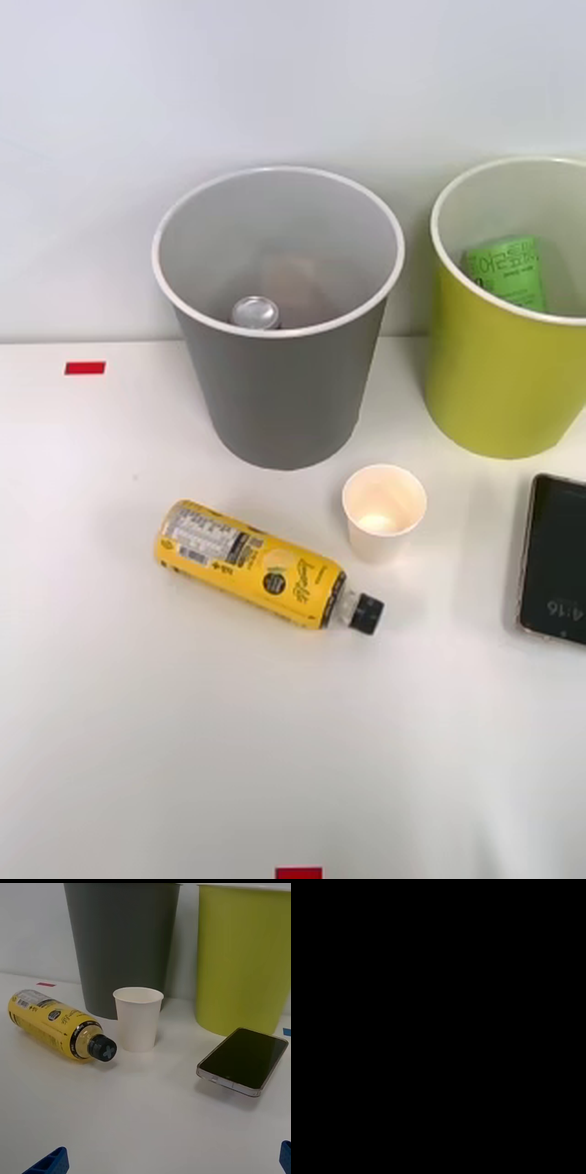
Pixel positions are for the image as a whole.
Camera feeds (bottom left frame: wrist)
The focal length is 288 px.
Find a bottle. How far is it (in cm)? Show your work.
Location: (56, 1023)
Edges: (52, 1048), (71, 1008)
Apparent size = √((71 − 52)² + (1048 − 1008)²) = 44 px
Actual size ≈ 6.1 cm
Distance from the camera = focal length × actual size ÷ apparent size = 288 × 6.1 ÷ 44 = 39.9 cm
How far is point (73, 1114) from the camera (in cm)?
30.6
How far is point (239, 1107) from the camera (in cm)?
34.0
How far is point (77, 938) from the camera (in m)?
0.483
